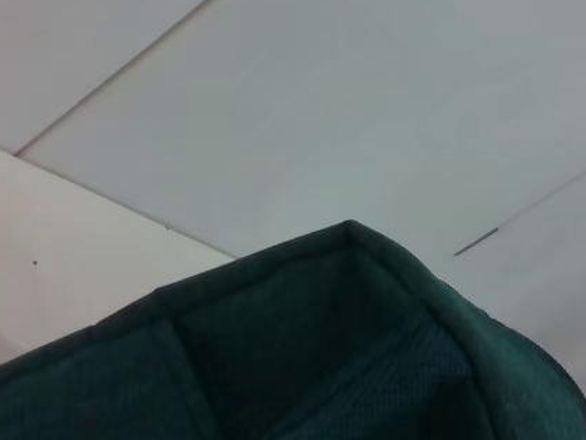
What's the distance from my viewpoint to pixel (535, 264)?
781 mm.

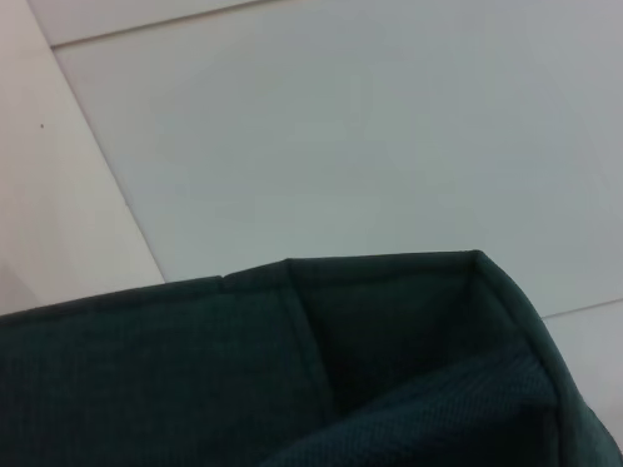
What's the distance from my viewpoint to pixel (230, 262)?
577 mm.

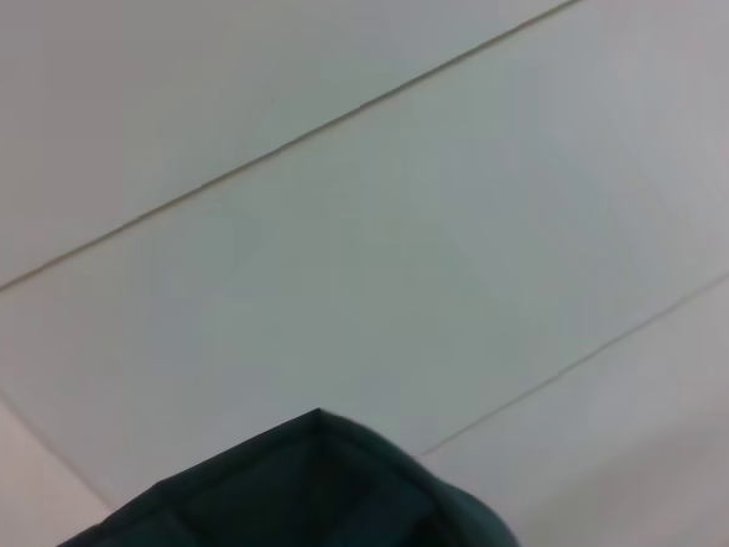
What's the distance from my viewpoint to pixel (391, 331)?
592 mm.

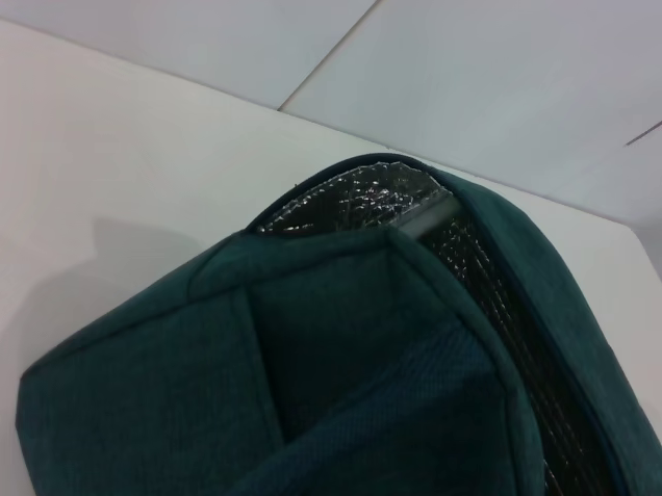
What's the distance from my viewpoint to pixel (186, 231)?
372 mm.

